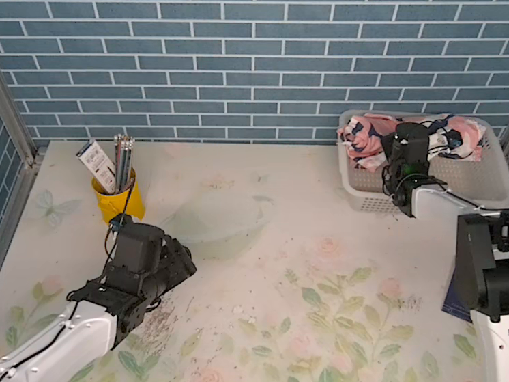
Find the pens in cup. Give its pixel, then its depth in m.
(123, 146), 0.999 m
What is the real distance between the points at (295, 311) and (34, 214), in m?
0.61
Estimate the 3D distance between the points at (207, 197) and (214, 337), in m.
0.34
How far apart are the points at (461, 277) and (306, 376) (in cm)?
34.5
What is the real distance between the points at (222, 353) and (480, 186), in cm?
67.3
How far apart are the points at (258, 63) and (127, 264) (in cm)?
57.7
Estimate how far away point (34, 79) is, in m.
1.10
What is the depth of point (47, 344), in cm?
52.6
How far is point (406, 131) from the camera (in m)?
0.90
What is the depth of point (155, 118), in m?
1.20
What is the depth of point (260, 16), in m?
0.99
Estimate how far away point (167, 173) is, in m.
1.19
